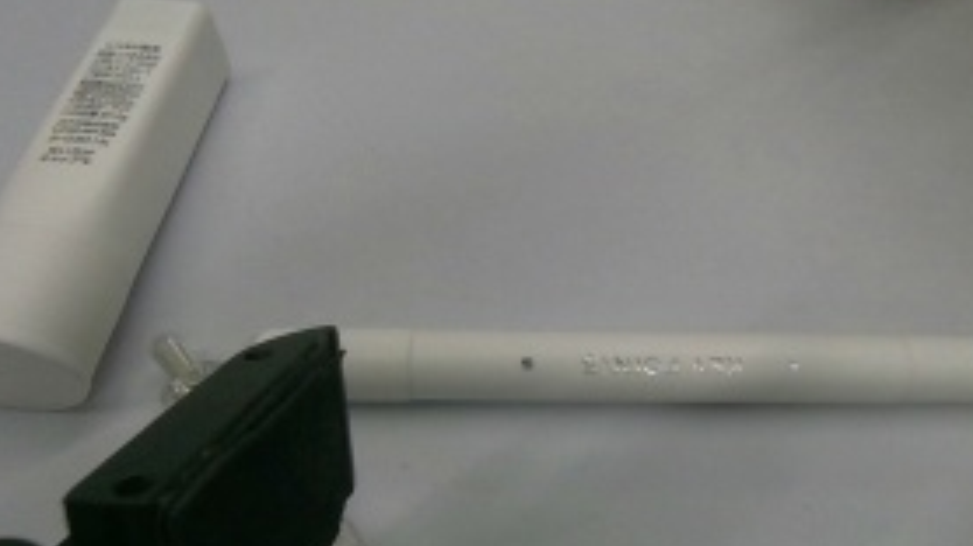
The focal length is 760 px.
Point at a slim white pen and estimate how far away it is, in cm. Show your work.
Pixel: (407, 365)
Edges: (675, 334), (675, 400)
Span in pixels = 400 - 334 = 66 px
Real span ≈ 1.2 cm
Distance = focal length × real span / span in pixels = 760 × 1.2 / 66 = 13.8 cm
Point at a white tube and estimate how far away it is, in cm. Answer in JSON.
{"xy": [5, 341], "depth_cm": 11.4}
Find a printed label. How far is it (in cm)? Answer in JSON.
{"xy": [92, 113], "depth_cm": 14.1}
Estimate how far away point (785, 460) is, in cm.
13.9
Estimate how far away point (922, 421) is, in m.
0.146
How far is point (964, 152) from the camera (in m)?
0.188
